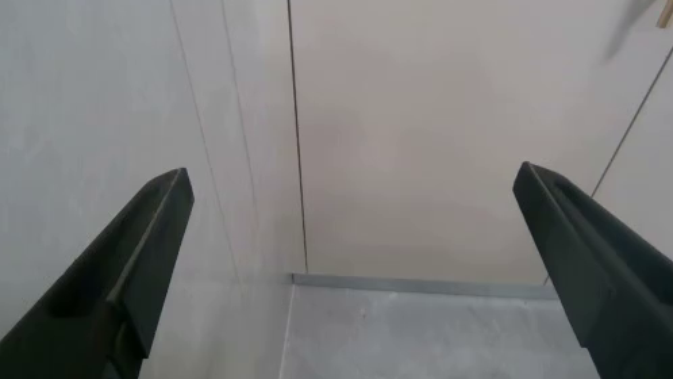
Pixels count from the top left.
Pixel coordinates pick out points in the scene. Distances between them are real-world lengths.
The straight-line distance between the spot at column 372, row 344 and the spot at column 314, row 15 is 56.7 centimeters.
The spot at column 622, row 29 sits 45.1 centimeters from the camera.
The 3D distance between the spot at column 396, row 115 and the spot at column 296, row 90 comes to 12.3 centimeters.
The spot at column 314, row 15 appears at a camera distance of 44.7 centimeters.
The direct distance between the spot at column 246, row 203 and the spot at column 635, row 145 works out to 48.7 centimeters.
Of the spot at column 635, row 145 and the spot at column 372, row 344, the shallower in depth is the spot at column 635, row 145.
